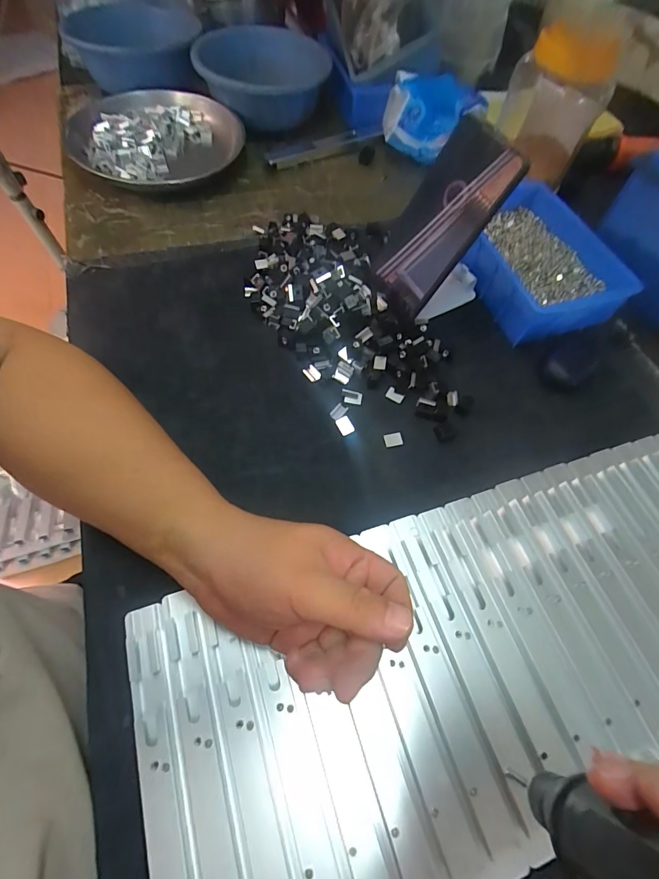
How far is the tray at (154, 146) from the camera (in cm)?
53.6
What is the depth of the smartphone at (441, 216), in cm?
36.1
